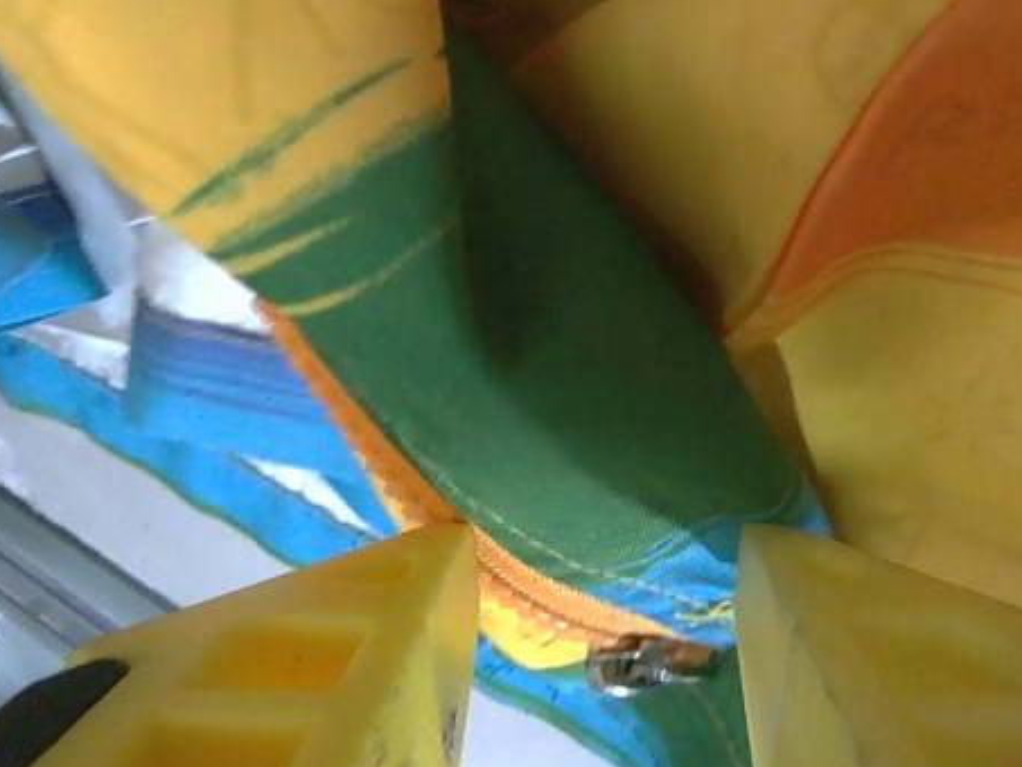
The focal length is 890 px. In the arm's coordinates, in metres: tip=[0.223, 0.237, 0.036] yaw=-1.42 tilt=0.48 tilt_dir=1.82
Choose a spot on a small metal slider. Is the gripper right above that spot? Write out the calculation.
Small metal slider: pixel (646, 664)
Going straight down, the gripper lands at: (608, 569)
Error right in the image: about -0.001 m
Error up in the image: about -0.036 m
Image right, in the arm's axes = (cos(yaw), sin(yaw)) = (cos(-1.42), sin(-1.42)) = (0.150, -0.989)
Image up, in the arm's axes = (-sin(yaw), cos(yaw)) = (0.989, 0.150)
Move = error right * image right + error up * image up = -0.001 * (0.150, -0.989) + (-0.036) * (0.989, 0.150) = (-0.036, -0.004) m
Target = tip + move = (0.223, 0.237) + (-0.036, -0.004) = (0.187, 0.233) m
Distance to move = sqrt((-0.036)^2 + (-0.004)^2) = 0.036 m
Lined up (within 0.02 m)? 0.036 >= 0.02, so no
